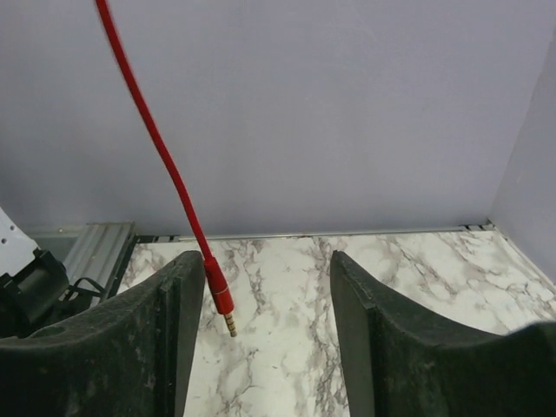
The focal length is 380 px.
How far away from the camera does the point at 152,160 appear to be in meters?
0.684

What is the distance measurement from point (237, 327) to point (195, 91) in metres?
0.380

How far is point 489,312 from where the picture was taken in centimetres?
57.0

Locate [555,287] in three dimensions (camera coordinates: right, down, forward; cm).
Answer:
(46.0, 13.2, 61.5)

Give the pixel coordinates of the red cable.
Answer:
(155, 140)

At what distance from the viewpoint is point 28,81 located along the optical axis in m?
0.595

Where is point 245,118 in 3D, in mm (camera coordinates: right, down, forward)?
(-56, -155, 652)

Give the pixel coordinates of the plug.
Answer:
[224, 304]

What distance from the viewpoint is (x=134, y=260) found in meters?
0.668

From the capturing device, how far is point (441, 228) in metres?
0.794

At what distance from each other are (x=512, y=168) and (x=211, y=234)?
0.611 meters

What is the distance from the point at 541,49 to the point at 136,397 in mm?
790

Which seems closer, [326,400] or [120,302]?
[120,302]

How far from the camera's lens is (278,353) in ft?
1.665

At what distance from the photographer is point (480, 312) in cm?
57.0

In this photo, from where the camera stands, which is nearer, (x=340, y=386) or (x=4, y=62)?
(x=340, y=386)

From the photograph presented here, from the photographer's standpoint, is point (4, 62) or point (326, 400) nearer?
point (326, 400)

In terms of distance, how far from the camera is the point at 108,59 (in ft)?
1.922

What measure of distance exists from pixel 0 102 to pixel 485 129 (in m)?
0.846
